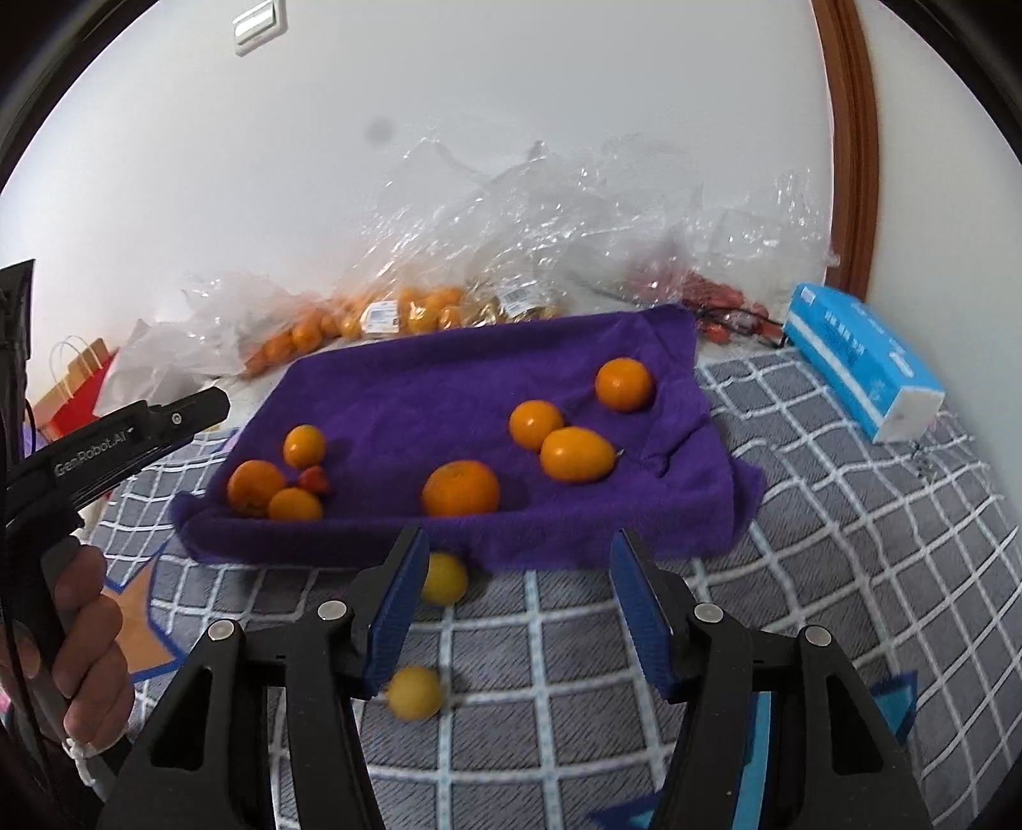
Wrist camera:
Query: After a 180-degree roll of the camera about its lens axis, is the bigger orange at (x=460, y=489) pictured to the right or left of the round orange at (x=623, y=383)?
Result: right
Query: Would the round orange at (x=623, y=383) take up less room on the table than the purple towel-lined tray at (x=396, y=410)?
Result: yes
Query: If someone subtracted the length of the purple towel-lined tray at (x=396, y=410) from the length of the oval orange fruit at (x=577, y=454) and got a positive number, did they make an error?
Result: yes
